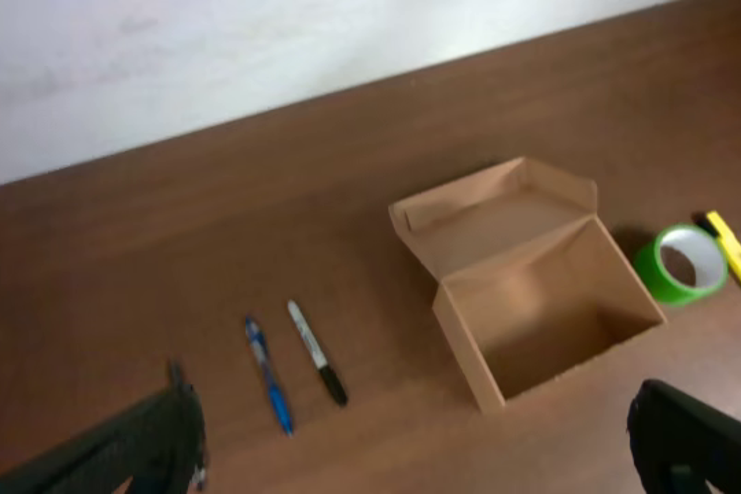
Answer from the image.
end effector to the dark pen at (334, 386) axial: 30.5 cm
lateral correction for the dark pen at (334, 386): left
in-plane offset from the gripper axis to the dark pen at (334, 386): 9.8 cm left, 28.4 cm down
